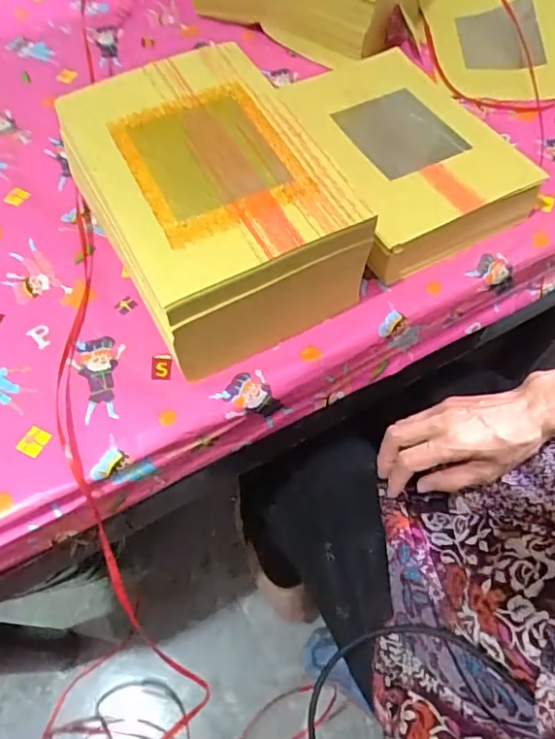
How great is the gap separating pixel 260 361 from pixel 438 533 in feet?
0.771

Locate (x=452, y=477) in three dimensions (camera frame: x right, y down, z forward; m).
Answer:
(0.148, 0.091, 0.459)

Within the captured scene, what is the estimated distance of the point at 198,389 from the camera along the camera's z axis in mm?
424

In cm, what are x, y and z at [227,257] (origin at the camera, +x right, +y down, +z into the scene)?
(-3.3, -7.5, 36.3)

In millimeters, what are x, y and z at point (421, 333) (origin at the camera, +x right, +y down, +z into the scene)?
(127, -32, 480)

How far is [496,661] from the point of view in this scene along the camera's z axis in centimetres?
38.8

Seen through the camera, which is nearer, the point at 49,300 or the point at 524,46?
the point at 49,300

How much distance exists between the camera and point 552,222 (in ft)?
1.661

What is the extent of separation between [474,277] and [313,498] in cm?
28.9

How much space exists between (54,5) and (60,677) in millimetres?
1069

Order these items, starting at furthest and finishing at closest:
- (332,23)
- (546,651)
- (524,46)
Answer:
(524,46), (332,23), (546,651)

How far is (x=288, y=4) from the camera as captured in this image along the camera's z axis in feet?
2.039

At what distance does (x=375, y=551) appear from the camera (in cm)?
49.9

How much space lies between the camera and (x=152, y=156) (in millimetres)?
403

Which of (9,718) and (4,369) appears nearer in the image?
(4,369)

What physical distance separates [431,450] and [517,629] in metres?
0.137

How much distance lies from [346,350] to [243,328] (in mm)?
92

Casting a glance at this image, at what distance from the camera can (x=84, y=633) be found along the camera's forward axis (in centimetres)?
102.8

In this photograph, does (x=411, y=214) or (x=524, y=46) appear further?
(x=524, y=46)

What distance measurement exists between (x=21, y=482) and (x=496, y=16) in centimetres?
72.3

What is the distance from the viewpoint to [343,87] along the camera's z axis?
1.819 feet

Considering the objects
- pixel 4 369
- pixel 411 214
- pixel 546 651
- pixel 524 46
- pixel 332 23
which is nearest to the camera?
pixel 546 651

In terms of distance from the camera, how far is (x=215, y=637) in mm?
1019
